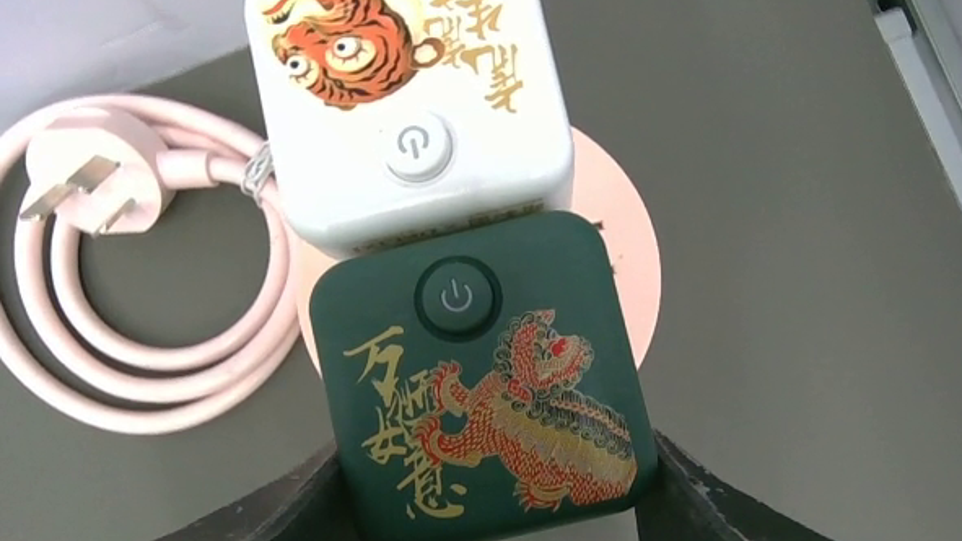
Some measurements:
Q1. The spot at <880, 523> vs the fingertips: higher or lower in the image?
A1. Lower.

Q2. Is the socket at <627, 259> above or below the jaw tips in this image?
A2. Above.

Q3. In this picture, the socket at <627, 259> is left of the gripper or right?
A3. Right.

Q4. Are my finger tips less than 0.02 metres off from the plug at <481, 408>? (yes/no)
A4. No.

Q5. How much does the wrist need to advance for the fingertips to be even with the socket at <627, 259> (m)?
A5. 0.051 metres.

